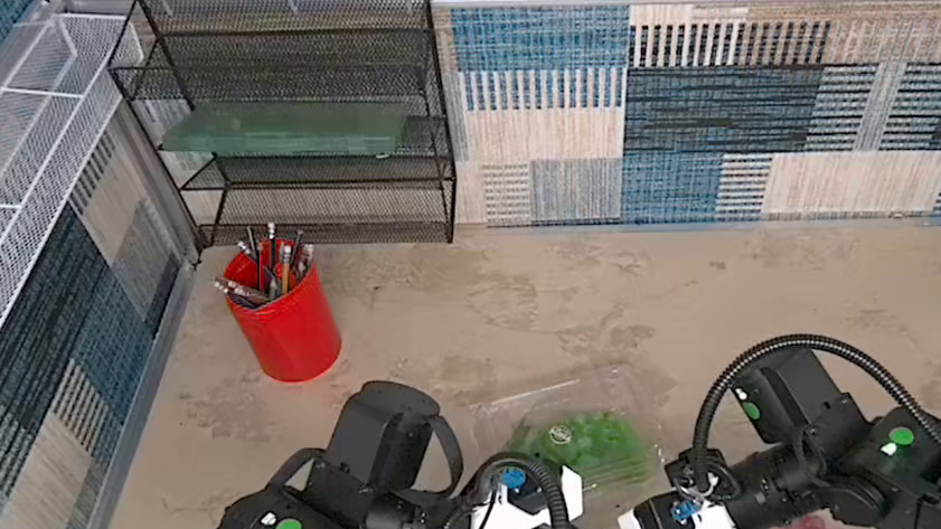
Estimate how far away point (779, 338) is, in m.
0.560
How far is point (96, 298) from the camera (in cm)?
103.4
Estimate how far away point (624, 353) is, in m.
1.099
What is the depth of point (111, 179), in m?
1.079
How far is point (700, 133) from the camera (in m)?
1.158
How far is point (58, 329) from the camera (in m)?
0.956
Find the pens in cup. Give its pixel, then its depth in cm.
(269, 270), 101.3 cm
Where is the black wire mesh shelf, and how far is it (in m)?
(265, 110), 1.092 m
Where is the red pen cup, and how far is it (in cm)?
(278, 299), 97.2 cm
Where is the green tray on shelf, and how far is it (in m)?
(227, 129), 1.000 m
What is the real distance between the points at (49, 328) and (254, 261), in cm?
22.7
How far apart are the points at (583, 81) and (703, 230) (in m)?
0.313
